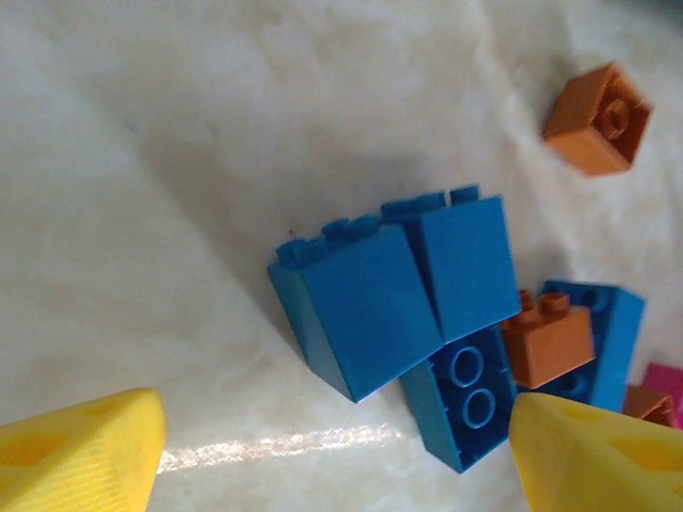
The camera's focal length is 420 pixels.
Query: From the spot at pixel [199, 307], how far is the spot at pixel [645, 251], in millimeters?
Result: The distance is about 220 mm.
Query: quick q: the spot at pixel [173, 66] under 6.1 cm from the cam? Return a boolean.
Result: False
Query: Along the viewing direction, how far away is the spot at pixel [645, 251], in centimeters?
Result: Roughly 21.3 cm from the viewpoint.
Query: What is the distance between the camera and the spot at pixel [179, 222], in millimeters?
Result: I'd estimate 119 mm.
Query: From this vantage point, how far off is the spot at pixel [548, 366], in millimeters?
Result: It's roughly 140 mm from the lens.
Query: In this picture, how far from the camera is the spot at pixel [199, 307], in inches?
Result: The depth is 4.8 in.
